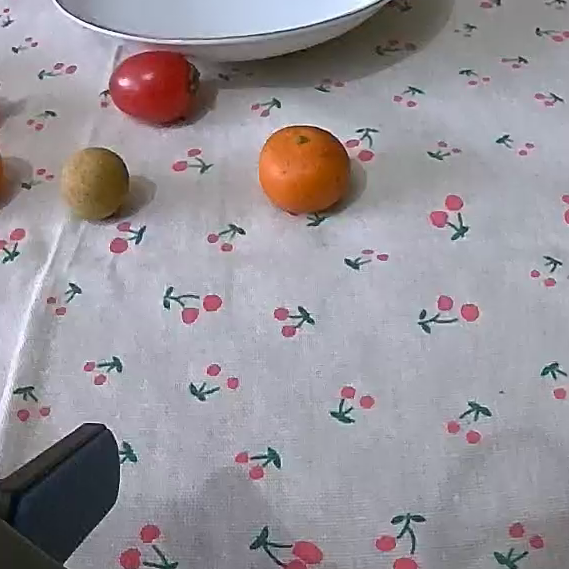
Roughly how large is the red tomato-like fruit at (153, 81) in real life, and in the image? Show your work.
True span ≈ 2.8 cm
Edge pixels: (145, 121), (160, 51)
Apparent span = √((160 - 145)² + (121 - 51)²) = 72 px
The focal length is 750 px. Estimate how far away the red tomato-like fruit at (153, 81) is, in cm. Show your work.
Depth = focal length × true span / apparent span = 750 × 2.8 / 72 = 29.2 cm
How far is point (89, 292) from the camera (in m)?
0.233
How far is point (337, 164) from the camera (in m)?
0.248
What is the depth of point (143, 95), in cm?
27.9
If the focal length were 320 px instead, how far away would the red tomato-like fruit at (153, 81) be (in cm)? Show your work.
Depth = focal length × true span / apparent span = 320 × 2.8 / 72 = 12.4 cm
